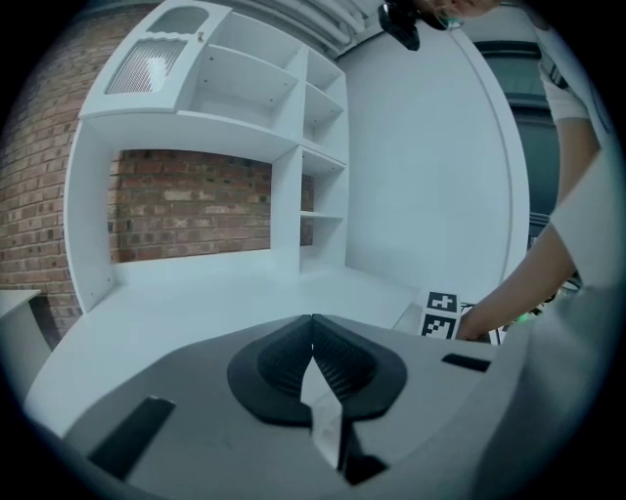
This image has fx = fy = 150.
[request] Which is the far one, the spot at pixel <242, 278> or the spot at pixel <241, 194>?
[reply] The spot at pixel <241, 194>, by depth.
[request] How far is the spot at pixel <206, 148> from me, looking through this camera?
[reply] Around 43.5 cm.
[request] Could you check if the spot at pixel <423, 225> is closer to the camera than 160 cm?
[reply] yes
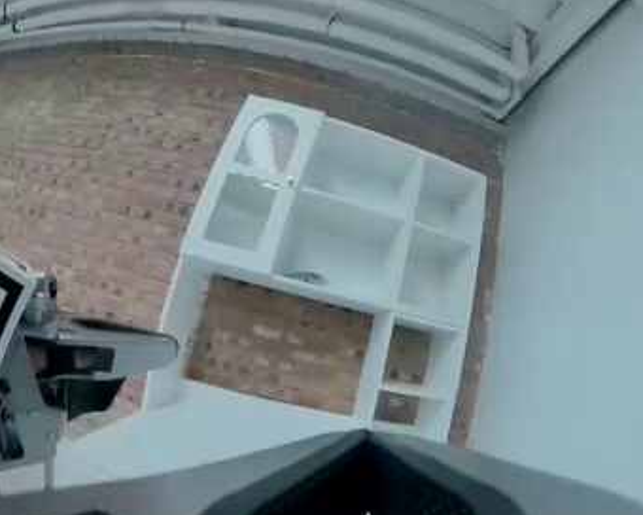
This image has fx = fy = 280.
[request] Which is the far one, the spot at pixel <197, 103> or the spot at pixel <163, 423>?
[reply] The spot at pixel <197, 103>, by depth.
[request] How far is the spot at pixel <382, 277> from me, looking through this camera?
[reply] Around 107.6 cm.
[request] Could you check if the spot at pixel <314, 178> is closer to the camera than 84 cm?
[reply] no
